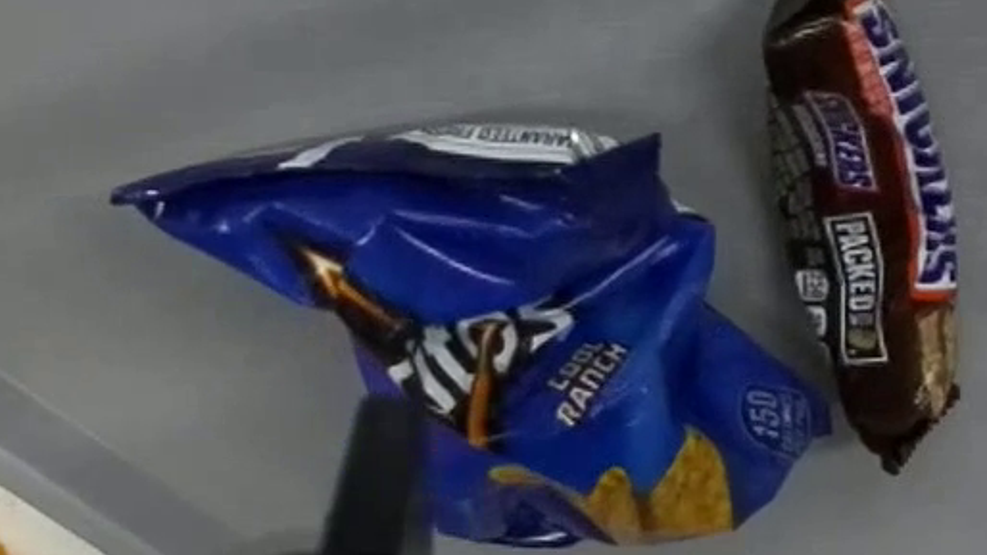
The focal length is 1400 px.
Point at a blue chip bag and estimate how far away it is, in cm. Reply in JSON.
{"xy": [492, 241], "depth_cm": 27.4}
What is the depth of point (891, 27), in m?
0.30
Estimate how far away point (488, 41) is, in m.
0.33
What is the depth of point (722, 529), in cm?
30.9
